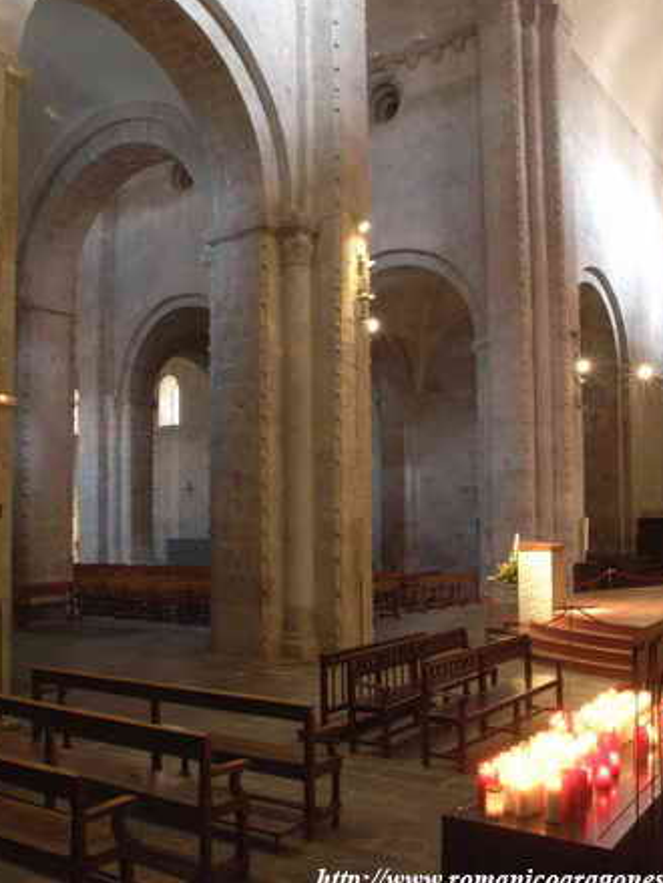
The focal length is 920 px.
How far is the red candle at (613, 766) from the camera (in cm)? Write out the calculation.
Endpoints: (613, 751), (615, 782)
Real size ≈ 13.1 cm
Apparent size = √((615 − 613)² + (782 − 751)²) = 31 px
Depth = focal length × real size ÷ apparent size = 920 × 13.1 ÷ 31 = 388.8 cm
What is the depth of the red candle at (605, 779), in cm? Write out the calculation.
Endpoints: (604, 762), (604, 792)
Real size ≈ 12.1 cm
Apparent size = 792 − 762 = 30 px
Depth = focal length × real size ÷ apparent size = 920 × 12.1 ÷ 30 = 371.1 cm
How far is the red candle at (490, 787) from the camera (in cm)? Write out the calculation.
Endpoints: (489, 760), (493, 815)
Real size ≈ 20.8 cm
Apparent size = √((493 − 489)² + (815 − 760)²) = 55 px
Depth = focal length × real size ÷ apparent size = 920 × 20.8 ÷ 55 = 347.9 cm
